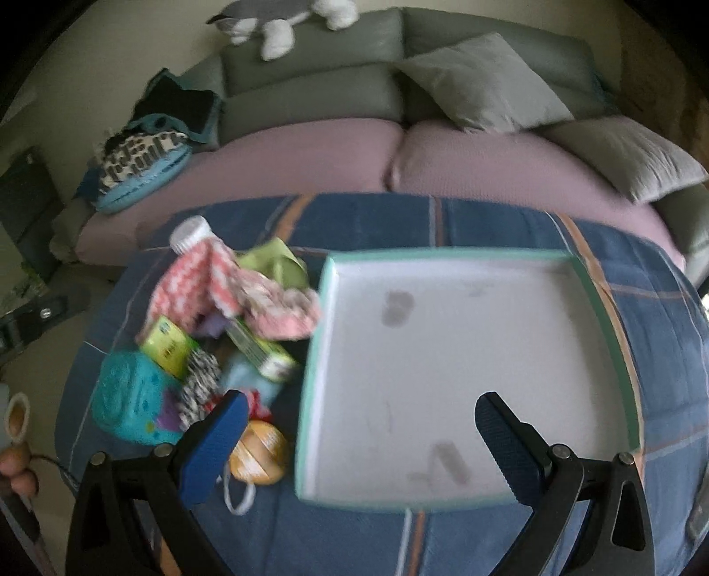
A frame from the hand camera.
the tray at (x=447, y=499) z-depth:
15.6cm
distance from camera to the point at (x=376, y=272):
28.4cm
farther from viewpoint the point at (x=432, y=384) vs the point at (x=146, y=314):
The point at (x=146, y=314)
